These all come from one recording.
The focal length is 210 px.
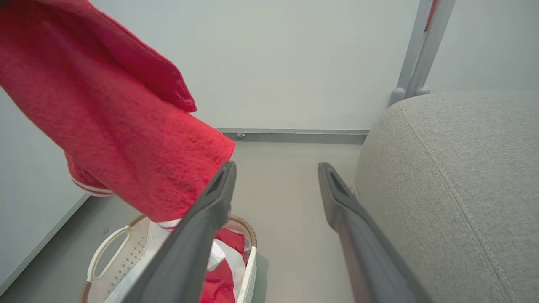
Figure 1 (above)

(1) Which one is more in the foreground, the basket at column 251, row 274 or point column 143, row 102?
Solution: Point column 143, row 102.
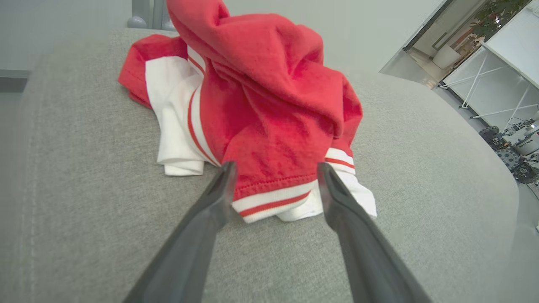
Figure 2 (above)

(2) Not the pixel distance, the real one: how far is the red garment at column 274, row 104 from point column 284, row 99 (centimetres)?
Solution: 0.8 centimeters.
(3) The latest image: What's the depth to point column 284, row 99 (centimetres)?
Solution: 11.0 centimeters.
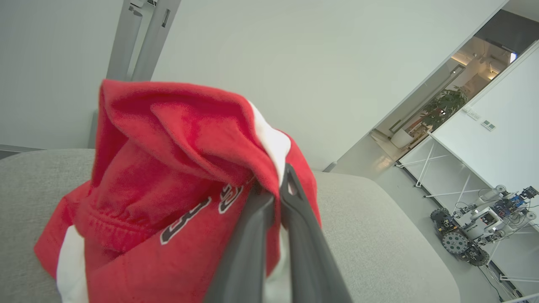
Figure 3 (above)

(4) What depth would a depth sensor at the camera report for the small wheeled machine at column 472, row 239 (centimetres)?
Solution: 201.1 centimeters.
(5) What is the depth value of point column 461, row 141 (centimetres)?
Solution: 283.1 centimeters.
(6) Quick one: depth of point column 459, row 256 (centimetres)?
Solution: 208.4 centimeters.
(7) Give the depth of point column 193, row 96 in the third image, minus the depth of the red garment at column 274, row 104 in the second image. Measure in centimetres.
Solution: -2.2 centimeters.
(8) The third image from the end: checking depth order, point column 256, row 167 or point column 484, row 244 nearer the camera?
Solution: Point column 484, row 244.
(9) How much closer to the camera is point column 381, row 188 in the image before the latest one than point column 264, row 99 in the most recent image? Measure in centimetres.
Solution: 42.3 centimeters.
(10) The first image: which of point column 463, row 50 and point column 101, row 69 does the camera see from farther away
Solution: Point column 463, row 50.
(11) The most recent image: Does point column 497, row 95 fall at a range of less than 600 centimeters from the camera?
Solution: Yes.
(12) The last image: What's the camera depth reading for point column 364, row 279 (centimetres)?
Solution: 34.9 centimeters.
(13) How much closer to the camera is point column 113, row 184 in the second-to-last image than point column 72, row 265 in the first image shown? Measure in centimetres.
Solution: 40.0 centimeters.
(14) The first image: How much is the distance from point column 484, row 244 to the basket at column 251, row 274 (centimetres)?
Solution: 31.1 centimeters.
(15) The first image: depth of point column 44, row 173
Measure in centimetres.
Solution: 50.7 centimeters.
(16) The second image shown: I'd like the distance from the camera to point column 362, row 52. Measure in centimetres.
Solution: 83.0 centimeters.
